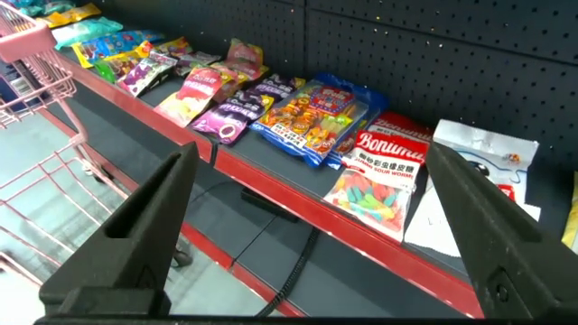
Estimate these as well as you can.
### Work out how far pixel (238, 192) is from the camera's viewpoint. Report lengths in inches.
Around 40.3 in

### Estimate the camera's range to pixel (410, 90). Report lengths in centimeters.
Around 59.6 cm

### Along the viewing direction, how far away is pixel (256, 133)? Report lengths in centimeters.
Around 59.4 cm

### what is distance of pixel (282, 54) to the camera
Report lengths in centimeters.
Around 73.9 cm

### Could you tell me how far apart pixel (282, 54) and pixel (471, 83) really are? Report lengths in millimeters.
Around 419 mm

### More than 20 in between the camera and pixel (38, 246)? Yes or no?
Yes

